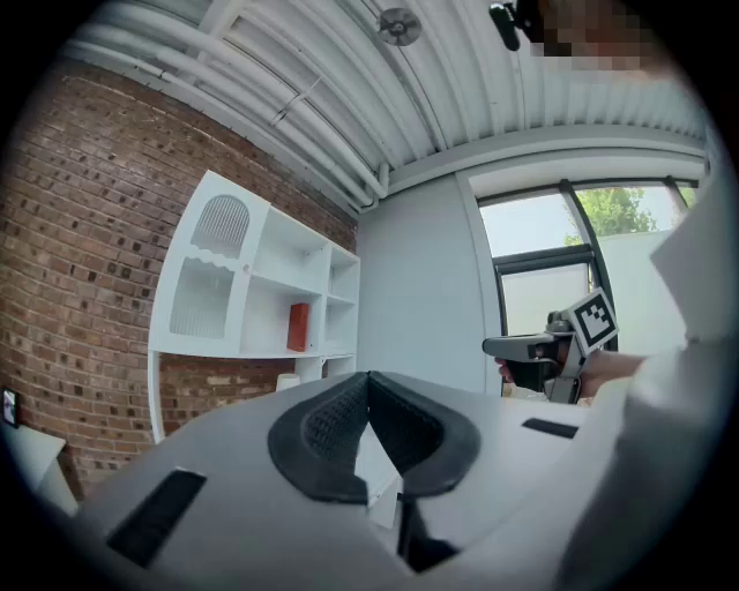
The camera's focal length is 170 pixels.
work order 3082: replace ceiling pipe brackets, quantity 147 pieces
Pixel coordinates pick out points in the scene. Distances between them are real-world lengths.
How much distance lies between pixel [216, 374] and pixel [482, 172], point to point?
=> Somewhere around 223.7cm.
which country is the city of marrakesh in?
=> morocco
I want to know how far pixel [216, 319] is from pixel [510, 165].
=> It comes to 208.8cm.
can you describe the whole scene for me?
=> it's a fisheye view of a room with a brick wall on one side, a plain pale wall in the middle and tall windows on the right. a white cabinet with open shelves stands by the bricks, and pipes run along the corrugated ceiling. gripper jaws are in the foreground, and a hand on the right holds another gripper with a black and white marker on it.
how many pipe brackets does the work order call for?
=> it calls for 147 pieces.
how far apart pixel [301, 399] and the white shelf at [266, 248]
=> 100.8cm or so.
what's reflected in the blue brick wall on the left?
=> the brick wall is reddish-brown, not blue
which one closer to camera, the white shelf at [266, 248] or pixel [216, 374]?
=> I'd say pixel [216, 374].
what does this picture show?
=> a wide-angle gripper camera view of a room with a white shelving unit, exposed bricks, windows and a second handheld gripper.
